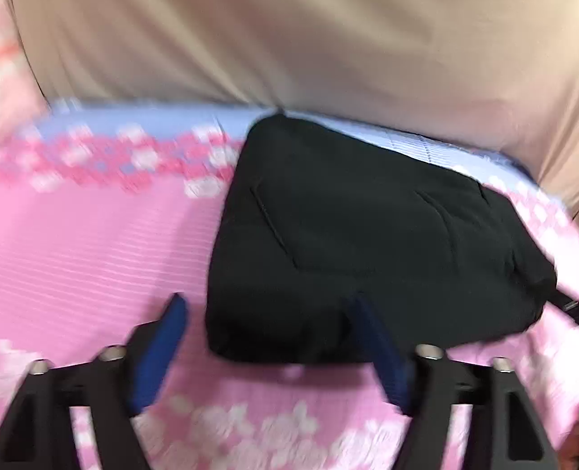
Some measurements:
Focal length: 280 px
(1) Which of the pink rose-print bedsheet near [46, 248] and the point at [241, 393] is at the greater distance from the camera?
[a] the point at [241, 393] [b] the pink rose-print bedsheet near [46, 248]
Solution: [b] the pink rose-print bedsheet near [46, 248]
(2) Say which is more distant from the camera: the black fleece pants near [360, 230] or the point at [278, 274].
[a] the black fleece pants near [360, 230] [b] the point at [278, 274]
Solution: [a] the black fleece pants near [360, 230]
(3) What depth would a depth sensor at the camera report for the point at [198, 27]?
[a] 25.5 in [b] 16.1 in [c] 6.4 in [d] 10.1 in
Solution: [d] 10.1 in
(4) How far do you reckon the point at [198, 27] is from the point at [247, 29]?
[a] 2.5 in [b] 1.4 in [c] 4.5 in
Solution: [a] 2.5 in
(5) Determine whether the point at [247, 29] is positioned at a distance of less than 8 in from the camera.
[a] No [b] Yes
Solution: [a] No
